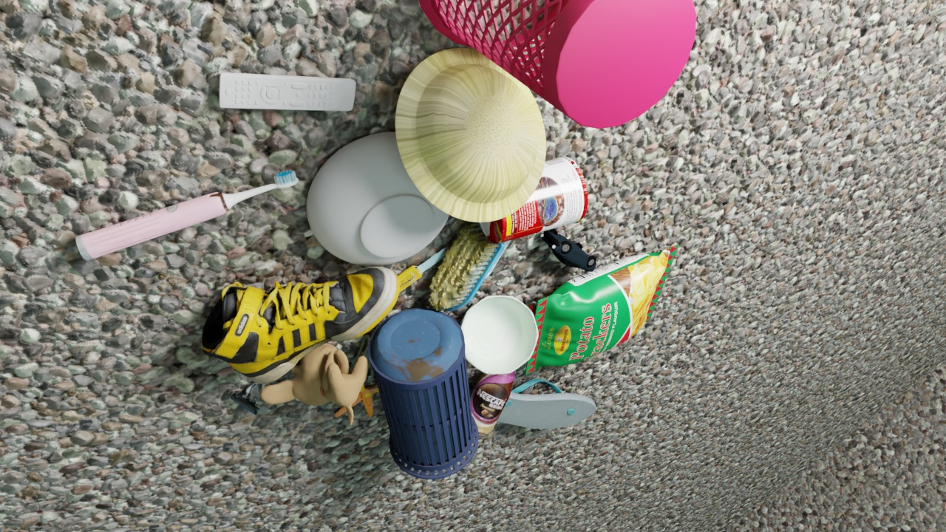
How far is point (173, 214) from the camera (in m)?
0.682
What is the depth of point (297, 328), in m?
0.745
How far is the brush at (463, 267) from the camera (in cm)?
91.1
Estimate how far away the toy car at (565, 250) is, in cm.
97.9
